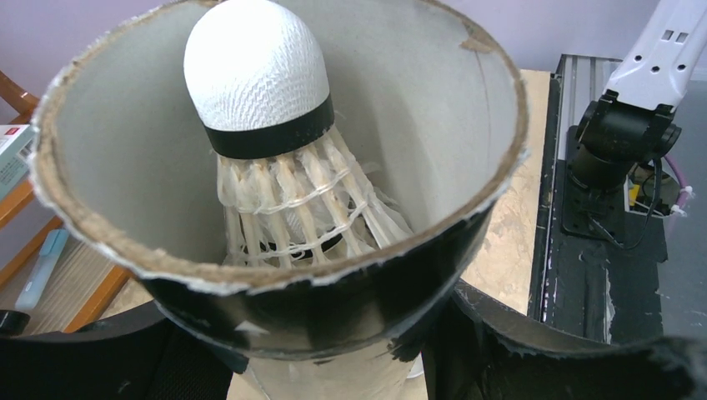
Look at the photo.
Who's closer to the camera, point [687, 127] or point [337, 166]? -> point [337, 166]
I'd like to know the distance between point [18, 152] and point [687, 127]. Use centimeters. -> 88
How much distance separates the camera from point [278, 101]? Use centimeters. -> 8
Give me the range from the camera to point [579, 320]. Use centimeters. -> 39
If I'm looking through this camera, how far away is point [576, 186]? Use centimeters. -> 48
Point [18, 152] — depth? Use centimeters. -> 41
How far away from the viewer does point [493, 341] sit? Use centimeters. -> 7
